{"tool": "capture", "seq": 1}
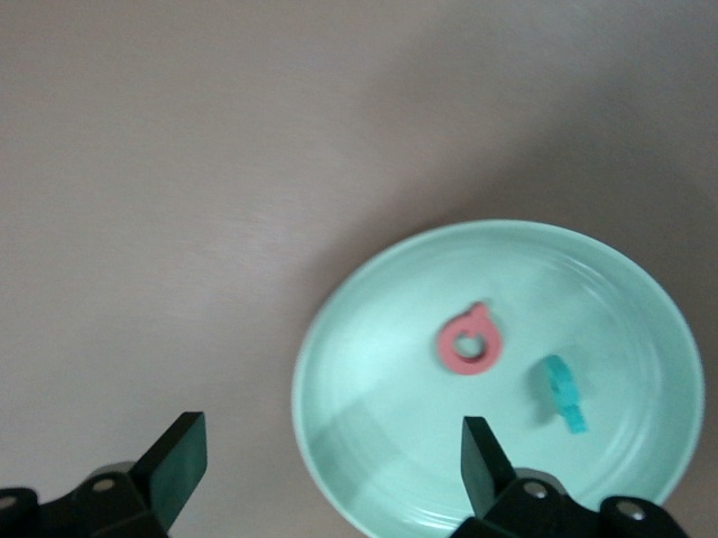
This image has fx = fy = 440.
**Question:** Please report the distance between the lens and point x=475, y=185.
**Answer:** 0.217 m

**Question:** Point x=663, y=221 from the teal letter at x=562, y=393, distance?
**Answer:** 0.100 m

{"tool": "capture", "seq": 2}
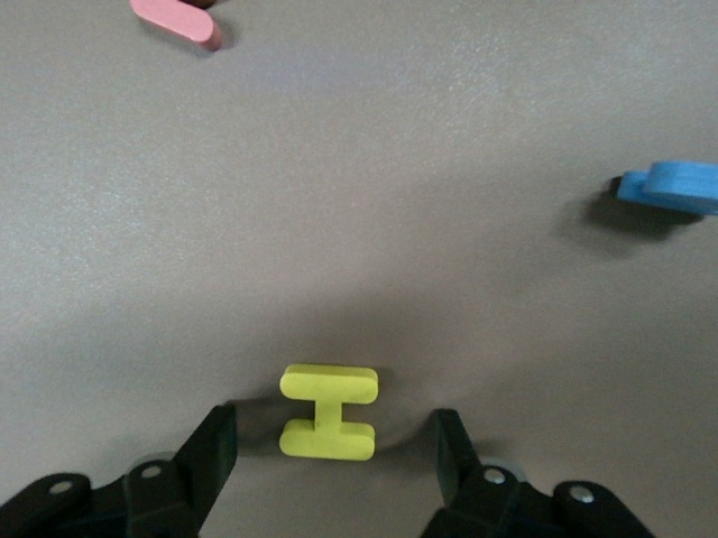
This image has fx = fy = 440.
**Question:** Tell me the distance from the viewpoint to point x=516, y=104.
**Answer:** 0.131 m

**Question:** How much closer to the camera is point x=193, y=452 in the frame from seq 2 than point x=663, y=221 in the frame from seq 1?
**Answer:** 0.092 m

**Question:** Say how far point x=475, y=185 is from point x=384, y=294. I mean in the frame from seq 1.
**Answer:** 0.071 m

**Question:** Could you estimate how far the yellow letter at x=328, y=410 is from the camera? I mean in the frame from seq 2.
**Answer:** 0.142 m

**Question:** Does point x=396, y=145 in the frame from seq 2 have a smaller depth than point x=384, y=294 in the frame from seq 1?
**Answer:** yes

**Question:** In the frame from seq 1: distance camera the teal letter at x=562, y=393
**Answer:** 0.221 m

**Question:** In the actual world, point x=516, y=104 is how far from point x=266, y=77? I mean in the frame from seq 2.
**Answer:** 0.077 m

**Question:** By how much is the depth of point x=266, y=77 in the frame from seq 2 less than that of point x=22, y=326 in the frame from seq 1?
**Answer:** 0.125 m

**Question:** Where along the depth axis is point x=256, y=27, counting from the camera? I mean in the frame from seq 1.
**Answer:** 0.208 m

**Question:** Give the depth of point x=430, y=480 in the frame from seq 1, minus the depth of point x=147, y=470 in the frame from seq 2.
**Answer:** 0.143 m

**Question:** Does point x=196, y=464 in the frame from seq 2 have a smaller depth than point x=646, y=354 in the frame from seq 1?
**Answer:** yes

